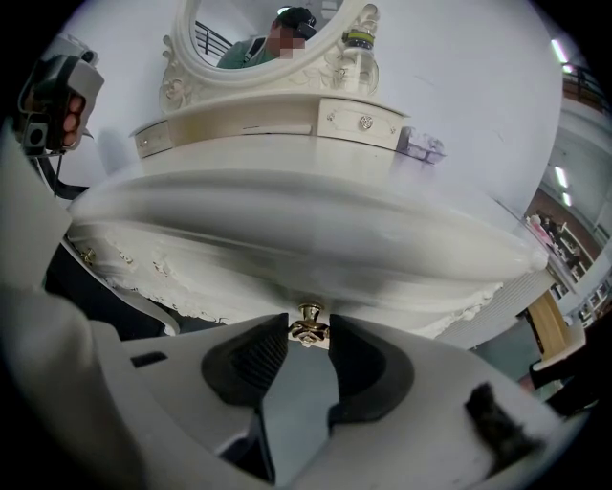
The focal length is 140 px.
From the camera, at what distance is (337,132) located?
9.53 inches

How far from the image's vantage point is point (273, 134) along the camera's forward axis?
0.296 metres

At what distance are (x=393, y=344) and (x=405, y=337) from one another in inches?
0.46

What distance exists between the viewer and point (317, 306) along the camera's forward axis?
0.346 ft

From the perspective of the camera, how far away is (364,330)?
7.8cm

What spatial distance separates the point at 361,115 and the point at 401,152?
0.389 feet

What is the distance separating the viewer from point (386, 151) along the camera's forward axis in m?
0.252

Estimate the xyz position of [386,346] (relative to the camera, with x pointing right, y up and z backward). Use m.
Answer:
(0.040, -0.051, -0.059)

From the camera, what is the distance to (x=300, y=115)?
0.891ft

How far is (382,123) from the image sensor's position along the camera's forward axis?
21.6 cm

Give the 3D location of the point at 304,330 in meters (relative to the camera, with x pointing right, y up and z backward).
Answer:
(-0.003, -0.063, -0.098)

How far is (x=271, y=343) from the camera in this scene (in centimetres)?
8.4

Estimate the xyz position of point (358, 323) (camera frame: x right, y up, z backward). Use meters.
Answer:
(0.034, -0.053, -0.088)

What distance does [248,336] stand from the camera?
0.228 feet

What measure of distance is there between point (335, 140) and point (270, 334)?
32.4 centimetres
